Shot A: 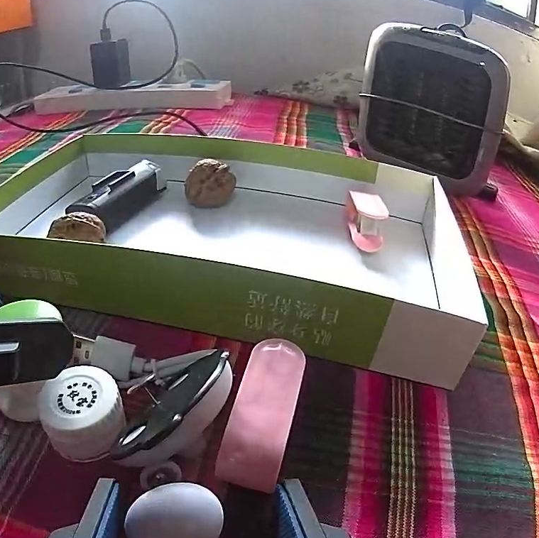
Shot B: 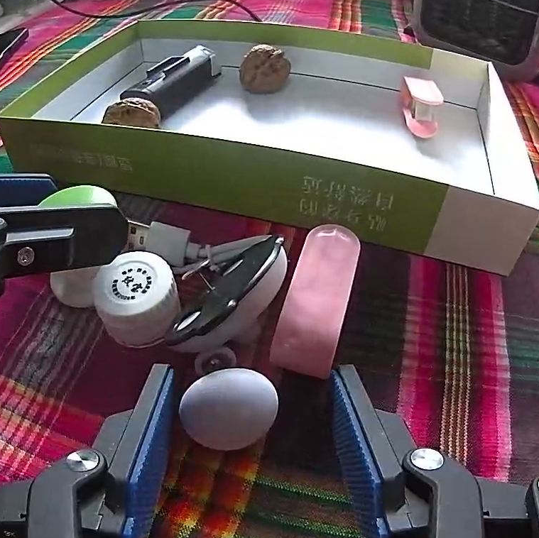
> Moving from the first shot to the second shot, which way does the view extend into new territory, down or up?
down
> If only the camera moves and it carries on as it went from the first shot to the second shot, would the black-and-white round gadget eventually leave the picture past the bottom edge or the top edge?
the top edge
